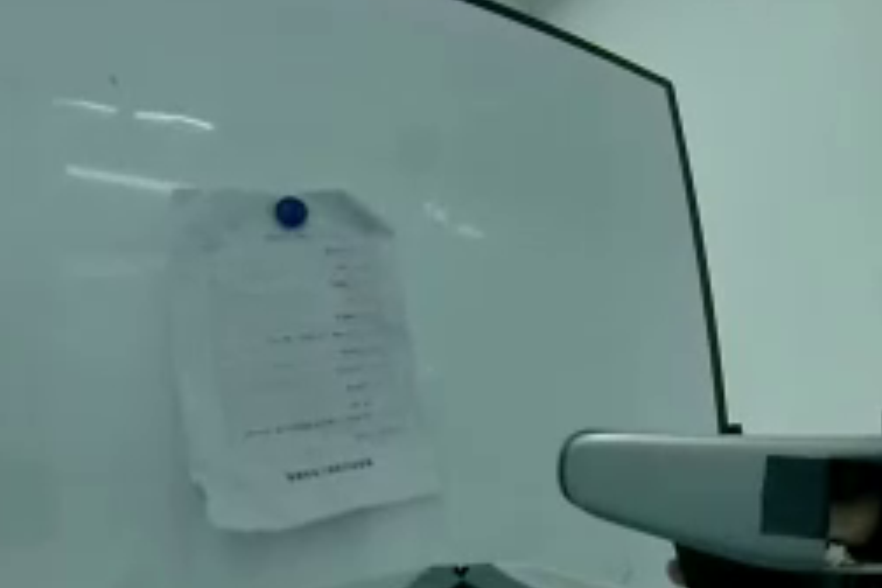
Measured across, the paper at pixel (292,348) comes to 8.3 in.
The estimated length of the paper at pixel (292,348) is 11.9 in.
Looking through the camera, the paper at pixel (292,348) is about 17.9 in away.
